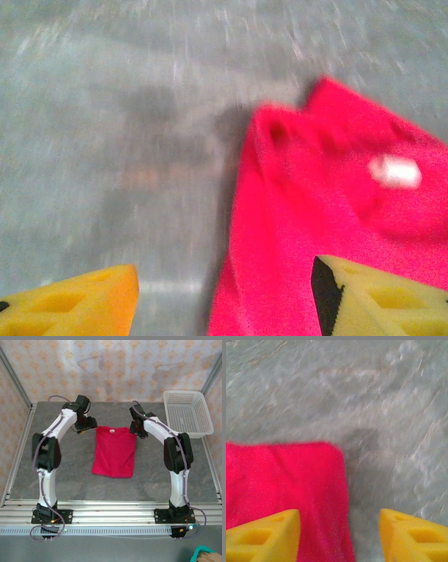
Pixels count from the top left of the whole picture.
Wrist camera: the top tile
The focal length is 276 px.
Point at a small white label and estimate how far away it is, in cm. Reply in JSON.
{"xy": [396, 171], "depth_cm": 19.6}
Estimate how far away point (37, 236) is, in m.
0.163
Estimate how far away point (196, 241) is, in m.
0.189
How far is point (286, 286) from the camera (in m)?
0.187
